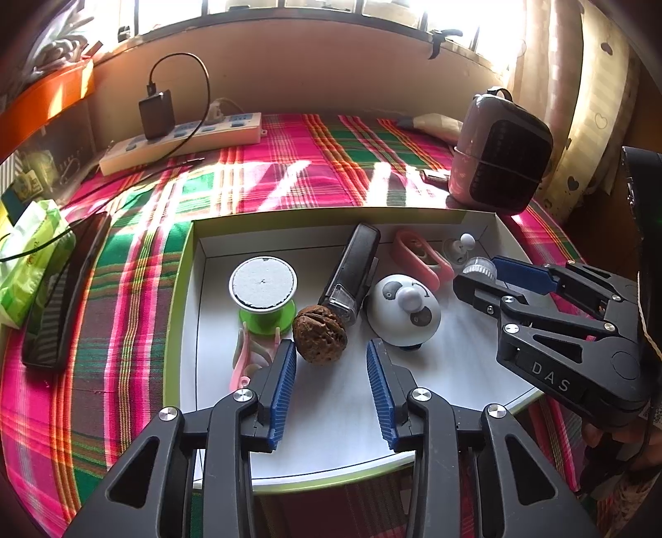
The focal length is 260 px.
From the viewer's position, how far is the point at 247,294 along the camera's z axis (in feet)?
0.38

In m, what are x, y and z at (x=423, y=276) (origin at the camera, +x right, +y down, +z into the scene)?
(0.061, -0.003, 0.161)

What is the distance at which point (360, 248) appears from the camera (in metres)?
0.15

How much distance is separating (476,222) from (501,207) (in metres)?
0.09

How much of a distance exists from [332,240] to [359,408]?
0.361 ft

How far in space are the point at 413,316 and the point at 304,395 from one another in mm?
72

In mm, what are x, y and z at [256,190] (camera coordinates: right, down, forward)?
(-69, -84, 219)

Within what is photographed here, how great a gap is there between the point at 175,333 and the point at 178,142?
282 mm

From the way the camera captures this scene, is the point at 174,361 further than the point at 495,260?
No

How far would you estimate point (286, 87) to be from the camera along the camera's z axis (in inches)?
14.18

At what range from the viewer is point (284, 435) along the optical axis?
106mm

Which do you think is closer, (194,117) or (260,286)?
(260,286)

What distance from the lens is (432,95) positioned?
0.41m

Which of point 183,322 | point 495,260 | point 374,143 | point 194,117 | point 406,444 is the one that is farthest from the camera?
point 194,117

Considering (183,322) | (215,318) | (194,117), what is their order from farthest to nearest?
(194,117) > (215,318) > (183,322)

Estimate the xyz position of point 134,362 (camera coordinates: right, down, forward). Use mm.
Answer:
(-118, 49, 113)

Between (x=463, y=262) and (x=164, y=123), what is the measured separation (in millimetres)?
390

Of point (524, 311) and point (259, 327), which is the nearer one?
point (524, 311)

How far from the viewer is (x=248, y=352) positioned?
121mm

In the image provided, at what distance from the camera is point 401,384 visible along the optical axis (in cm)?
8.5

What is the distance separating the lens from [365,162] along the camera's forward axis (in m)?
0.28

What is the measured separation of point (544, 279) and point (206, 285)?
0.23 m

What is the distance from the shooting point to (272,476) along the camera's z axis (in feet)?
0.30
